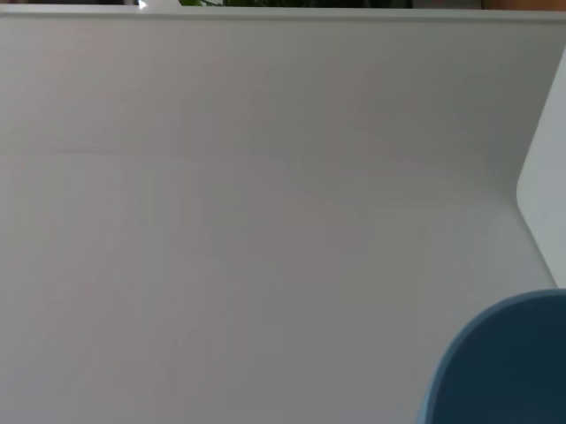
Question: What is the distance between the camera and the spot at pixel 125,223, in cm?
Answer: I'd say 66.1 centimetres.

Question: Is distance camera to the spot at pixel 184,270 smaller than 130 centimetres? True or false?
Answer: true

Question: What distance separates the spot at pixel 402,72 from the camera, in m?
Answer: Maybe 0.943 metres.

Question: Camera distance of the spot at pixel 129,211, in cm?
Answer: Roughly 67.6 centimetres from the viewpoint.

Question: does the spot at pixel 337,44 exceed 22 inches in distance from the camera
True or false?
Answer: true

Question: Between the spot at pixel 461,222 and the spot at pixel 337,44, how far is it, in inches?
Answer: Approximately 20.0 inches.

